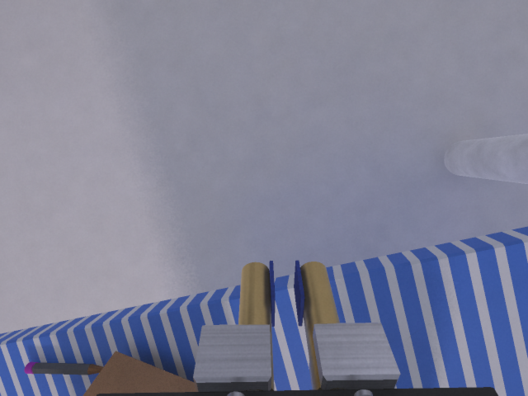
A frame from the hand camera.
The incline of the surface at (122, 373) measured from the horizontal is 67°.
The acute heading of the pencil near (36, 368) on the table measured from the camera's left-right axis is 5°.
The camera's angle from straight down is 11°.
